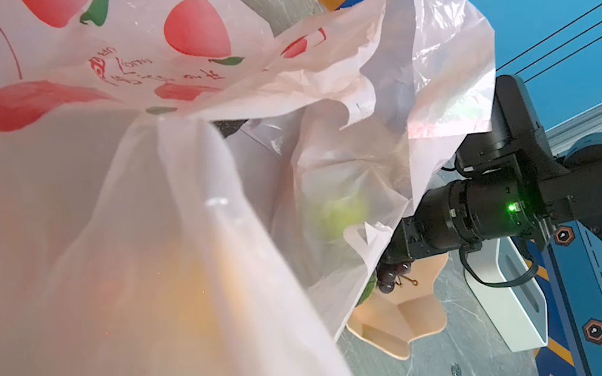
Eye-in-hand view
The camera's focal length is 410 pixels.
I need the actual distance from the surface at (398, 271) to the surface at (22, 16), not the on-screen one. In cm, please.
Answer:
35.9
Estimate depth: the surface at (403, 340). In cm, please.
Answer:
43.6
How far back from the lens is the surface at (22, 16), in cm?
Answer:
25.2
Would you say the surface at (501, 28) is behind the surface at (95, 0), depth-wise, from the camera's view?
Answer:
Yes
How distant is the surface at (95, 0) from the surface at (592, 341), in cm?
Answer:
91.7
